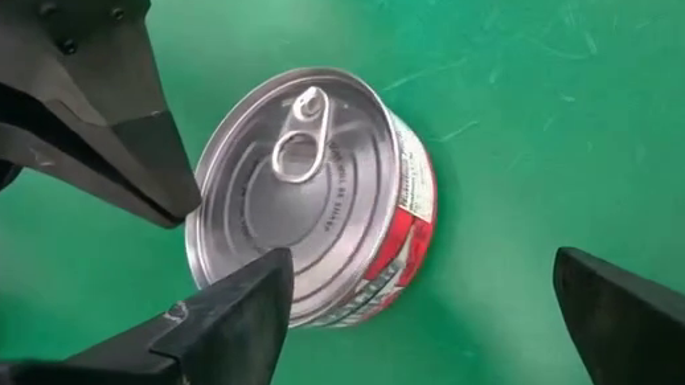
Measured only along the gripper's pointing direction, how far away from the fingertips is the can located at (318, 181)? The can located at (318, 181): 3.5 centimeters.
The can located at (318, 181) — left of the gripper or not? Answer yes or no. yes
